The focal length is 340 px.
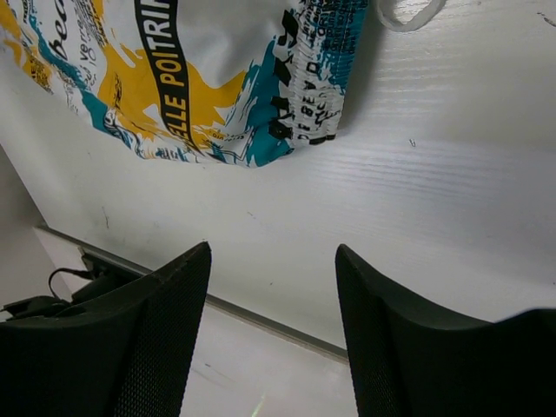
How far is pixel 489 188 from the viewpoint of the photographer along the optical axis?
0.17 metres

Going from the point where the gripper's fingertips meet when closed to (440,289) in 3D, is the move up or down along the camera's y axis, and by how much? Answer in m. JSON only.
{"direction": "down", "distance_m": 0.034}

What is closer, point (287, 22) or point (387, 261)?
point (287, 22)

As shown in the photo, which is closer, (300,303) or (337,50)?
(337,50)

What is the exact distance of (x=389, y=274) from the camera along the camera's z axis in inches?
9.10

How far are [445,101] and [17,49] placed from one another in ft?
1.40

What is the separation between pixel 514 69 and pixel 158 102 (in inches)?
6.72

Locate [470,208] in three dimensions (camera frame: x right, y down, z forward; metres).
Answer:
(0.097, 0.002, 0.179)

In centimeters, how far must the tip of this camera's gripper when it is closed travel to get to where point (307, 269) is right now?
13.5

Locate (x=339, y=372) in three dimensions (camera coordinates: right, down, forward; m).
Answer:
(0.049, 0.152, 0.309)

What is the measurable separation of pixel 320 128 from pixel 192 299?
109mm

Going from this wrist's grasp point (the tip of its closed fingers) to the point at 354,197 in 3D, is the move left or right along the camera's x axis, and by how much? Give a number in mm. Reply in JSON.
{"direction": "right", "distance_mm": 50}

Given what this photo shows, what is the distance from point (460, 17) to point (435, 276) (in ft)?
0.47

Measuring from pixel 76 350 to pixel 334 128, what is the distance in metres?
0.16

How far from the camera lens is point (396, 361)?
66 millimetres

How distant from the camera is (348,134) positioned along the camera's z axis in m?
0.20

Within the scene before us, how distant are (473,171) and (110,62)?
203mm

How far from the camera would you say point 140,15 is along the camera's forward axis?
0.492ft

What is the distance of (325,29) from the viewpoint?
0.15 m

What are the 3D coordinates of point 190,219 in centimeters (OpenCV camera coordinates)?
(-9.5, 1.3, 34.2)

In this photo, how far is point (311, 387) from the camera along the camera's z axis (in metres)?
0.35

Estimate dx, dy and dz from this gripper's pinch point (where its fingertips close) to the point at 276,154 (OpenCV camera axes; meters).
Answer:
(0.001, -0.049, 0.049)

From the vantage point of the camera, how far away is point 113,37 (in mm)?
164

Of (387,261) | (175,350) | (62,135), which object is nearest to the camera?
(175,350)

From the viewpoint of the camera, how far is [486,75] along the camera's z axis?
147 mm

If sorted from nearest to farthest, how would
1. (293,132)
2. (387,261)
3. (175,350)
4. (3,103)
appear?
(175,350) < (293,132) < (387,261) < (3,103)

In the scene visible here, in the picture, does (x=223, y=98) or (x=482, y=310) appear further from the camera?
(x=482, y=310)
